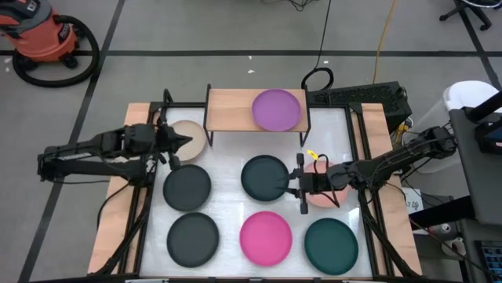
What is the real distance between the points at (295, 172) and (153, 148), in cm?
43.5
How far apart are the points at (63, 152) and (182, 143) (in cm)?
33.0
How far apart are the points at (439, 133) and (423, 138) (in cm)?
6.6
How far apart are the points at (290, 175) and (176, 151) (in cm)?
37.7
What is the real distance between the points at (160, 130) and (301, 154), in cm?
43.4
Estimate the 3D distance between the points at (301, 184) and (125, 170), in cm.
62.2
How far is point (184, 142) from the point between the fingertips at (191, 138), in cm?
3.9
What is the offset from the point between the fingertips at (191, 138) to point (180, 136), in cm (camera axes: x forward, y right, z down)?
-3.4, -2.9, -0.8
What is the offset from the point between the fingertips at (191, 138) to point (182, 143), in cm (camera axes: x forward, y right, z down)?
-4.1, -2.2, 1.6
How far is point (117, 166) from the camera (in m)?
0.89
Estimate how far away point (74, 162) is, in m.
0.82
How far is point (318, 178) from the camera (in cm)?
72.9
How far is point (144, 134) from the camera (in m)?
0.68
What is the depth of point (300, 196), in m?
0.74
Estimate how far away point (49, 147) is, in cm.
72.2
